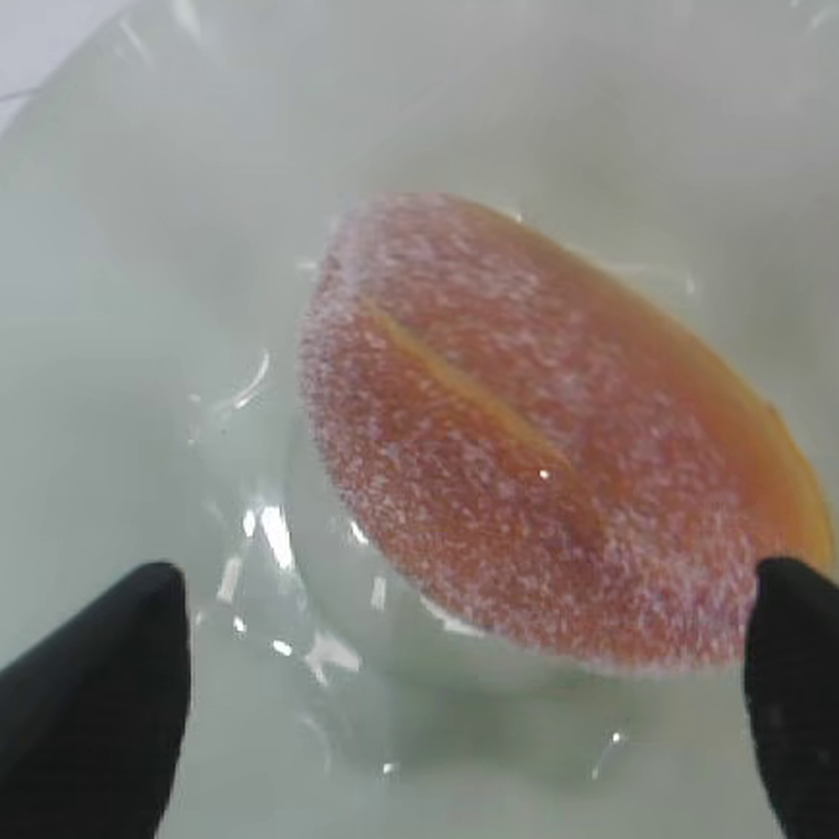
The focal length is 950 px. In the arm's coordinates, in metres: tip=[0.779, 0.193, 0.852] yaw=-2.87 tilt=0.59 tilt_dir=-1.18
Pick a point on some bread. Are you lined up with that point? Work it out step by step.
Bread: at (539, 446)
Where the gripper would land: (482, 617)
Error right in the image ≈ 0.009 m
Error up in the image ≈ 0.026 m
Image right, in the arm's axes = (cos(yaw), sin(yaw)) = (cos(-2.87), sin(-2.87)) = (-0.963, -0.268)
Image up, in the arm's axes = (-sin(yaw), cos(yaw)) = (0.268, -0.963)
Move = error right * image right + error up * image up = 0.009 * (-0.963, -0.268) + 0.026 * (0.268, -0.963) = (-0.002, -0.027) m
New position = tip + move = (0.779, 0.193) + (-0.002, -0.027) = (0.777, 0.166) m
Distance to move = sqrt((-0.002)^2 + (-0.027)^2) = 0.027 m
Lined up (within 0.02 m)? 0.027 >= 0.02, so no
